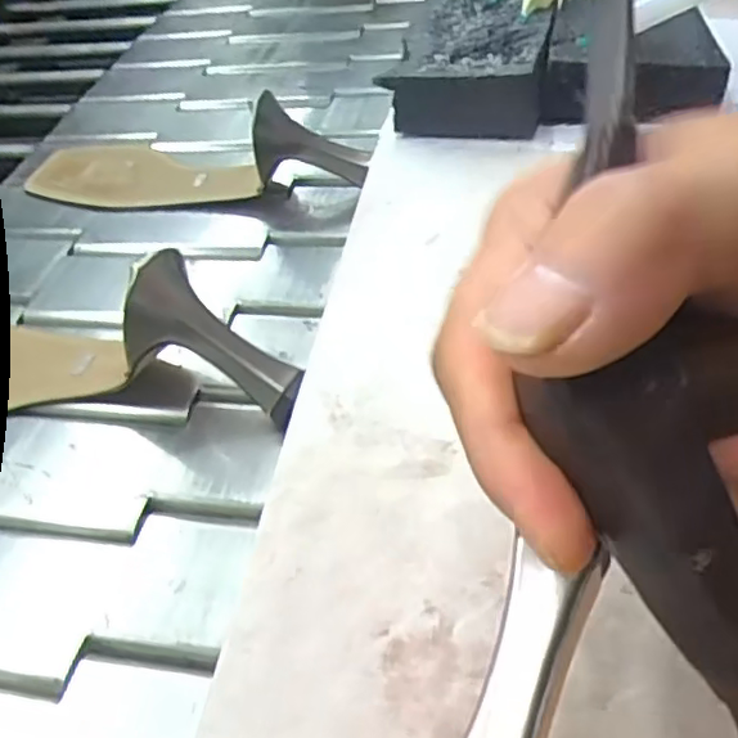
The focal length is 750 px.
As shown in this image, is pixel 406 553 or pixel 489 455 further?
pixel 406 553

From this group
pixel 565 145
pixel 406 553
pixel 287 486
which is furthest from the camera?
pixel 565 145

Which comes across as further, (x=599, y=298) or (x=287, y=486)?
(x=287, y=486)

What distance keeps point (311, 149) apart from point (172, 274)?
0.555 ft

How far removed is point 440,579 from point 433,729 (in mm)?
42

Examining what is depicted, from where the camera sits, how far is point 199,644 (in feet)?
0.897

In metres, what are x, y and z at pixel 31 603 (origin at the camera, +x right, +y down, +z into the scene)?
(-0.133, 0.093, 0.297)

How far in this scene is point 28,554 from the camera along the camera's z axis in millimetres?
315

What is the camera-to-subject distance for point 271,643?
0.215 metres

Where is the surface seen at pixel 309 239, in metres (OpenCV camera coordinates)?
(-0.036, -0.078, 0.452)

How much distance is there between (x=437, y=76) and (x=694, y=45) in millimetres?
130

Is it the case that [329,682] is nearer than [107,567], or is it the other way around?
[329,682]

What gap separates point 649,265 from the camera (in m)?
0.114

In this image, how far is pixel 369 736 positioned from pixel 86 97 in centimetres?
61.7

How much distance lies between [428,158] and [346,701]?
287mm

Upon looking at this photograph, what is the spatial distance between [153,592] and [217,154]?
0.345 meters

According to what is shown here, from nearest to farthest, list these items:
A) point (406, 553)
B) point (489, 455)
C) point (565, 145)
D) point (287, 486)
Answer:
point (489, 455) → point (406, 553) → point (287, 486) → point (565, 145)

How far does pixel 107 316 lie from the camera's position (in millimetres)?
416

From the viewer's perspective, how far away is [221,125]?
22.68 inches

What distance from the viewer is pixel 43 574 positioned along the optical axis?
1.007ft

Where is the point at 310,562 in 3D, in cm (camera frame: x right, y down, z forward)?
(-1.8, 6.0, 23.2)

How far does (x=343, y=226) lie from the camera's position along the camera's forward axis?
481mm

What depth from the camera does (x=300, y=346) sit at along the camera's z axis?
378mm
